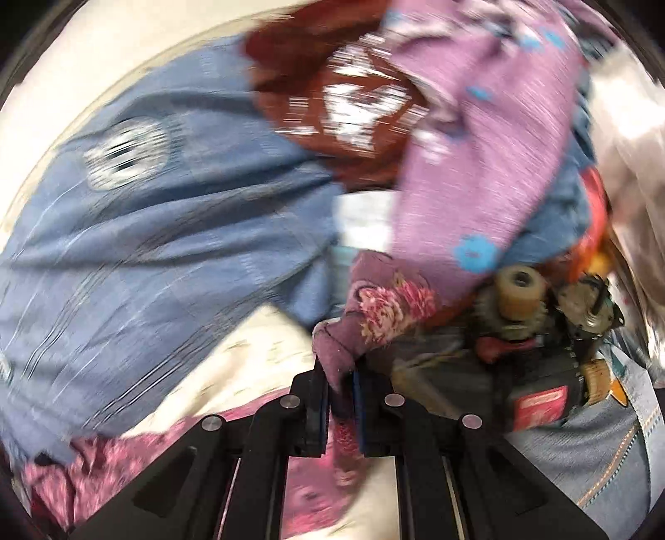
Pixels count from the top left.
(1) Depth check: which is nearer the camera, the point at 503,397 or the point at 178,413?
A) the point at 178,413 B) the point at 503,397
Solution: B)
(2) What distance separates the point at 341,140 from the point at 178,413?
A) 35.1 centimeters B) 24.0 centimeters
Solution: A)
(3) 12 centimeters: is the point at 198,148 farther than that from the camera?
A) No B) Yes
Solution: B)
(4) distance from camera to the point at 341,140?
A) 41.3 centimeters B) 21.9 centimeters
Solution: B)
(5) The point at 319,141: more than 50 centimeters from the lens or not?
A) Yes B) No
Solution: B)
